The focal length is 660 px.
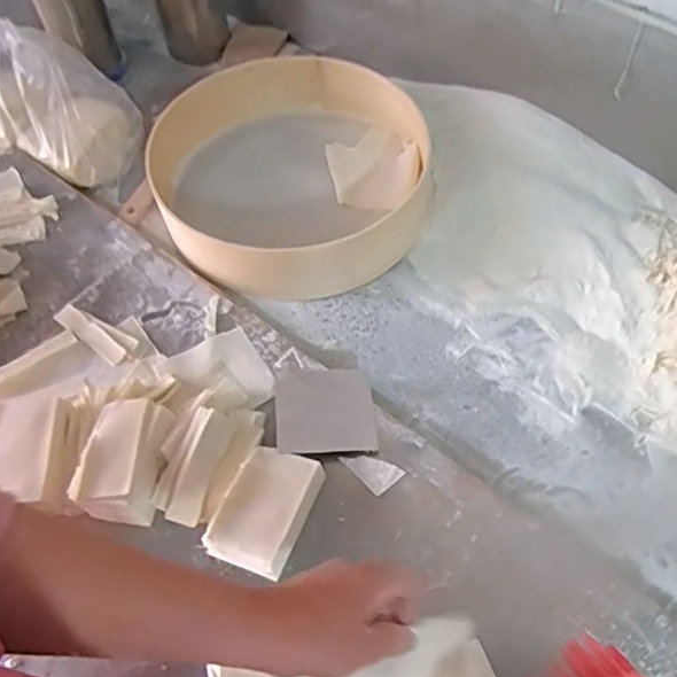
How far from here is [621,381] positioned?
0.624 metres

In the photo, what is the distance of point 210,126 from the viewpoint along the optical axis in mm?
814

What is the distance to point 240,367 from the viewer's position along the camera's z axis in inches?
24.80

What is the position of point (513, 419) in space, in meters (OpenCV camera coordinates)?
(0.166, 0.077, 0.610)

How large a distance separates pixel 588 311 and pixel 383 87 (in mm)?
380

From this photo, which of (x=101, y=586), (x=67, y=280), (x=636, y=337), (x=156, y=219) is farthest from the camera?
(x=156, y=219)

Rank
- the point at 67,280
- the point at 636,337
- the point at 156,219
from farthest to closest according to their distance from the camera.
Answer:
1. the point at 156,219
2. the point at 67,280
3. the point at 636,337

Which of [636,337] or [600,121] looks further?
[600,121]

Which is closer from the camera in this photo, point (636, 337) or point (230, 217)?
point (636, 337)

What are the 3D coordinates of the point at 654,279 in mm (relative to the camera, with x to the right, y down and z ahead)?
(321, -59, 656)

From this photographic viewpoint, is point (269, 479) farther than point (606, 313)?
No

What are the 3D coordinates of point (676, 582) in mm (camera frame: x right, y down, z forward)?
(282, 203, 514)

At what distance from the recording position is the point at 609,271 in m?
0.672

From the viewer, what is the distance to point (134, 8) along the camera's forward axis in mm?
948

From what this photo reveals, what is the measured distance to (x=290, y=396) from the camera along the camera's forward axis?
1.979ft

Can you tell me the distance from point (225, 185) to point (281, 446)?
1.202 feet

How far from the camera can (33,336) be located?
26.25 inches

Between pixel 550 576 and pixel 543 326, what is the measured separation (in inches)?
10.40

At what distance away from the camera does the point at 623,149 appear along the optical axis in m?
0.720

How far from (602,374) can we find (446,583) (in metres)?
0.267

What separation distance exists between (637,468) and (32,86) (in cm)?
72.9

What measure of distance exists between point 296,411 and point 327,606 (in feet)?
0.754

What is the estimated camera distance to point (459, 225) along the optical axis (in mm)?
727
